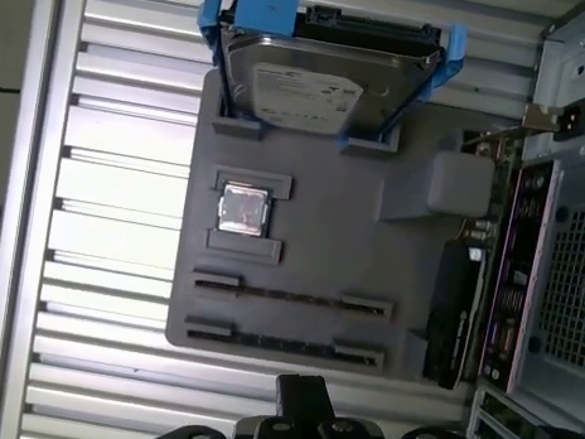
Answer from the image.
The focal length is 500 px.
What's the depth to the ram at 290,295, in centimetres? 36.8 centimetres
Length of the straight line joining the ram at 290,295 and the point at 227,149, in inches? 4.6 inches
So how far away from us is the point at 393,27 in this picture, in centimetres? 22.9 centimetres
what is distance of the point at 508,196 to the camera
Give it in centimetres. 38.7 centimetres
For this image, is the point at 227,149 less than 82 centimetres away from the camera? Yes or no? Yes
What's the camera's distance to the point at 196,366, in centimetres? 37.0 centimetres
